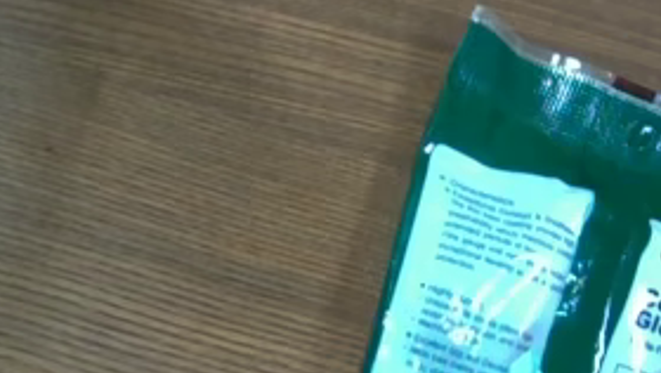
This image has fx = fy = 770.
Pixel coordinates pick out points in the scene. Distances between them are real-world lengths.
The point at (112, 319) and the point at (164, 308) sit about 15 mm from each other.
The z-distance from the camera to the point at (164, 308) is 220 mm.
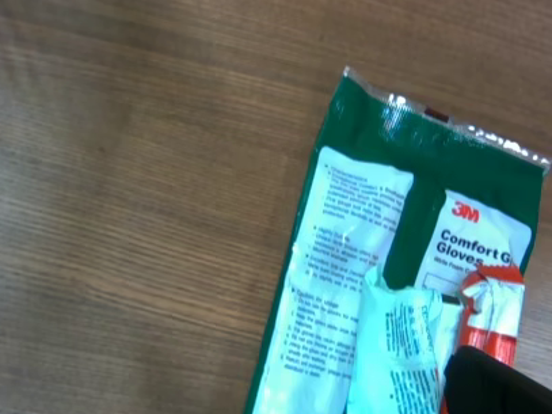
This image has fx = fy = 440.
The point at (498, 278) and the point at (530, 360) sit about 80 mm from each other.
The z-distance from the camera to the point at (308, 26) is 262 mm.
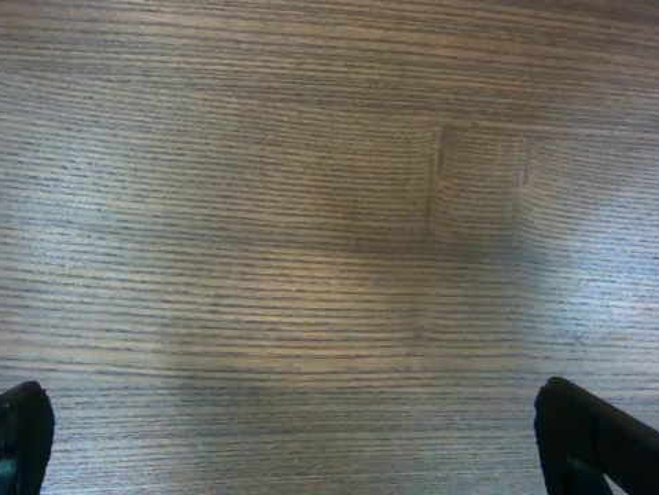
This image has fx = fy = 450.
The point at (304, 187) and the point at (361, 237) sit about 28 mm from each other.
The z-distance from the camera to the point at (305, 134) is 160 mm.
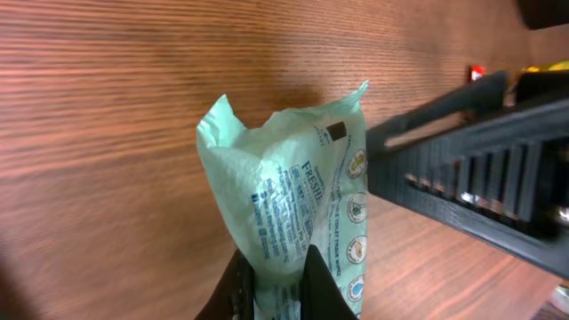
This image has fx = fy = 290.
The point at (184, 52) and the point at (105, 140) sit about 57 mm from each other.
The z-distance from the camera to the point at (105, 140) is 131 mm.
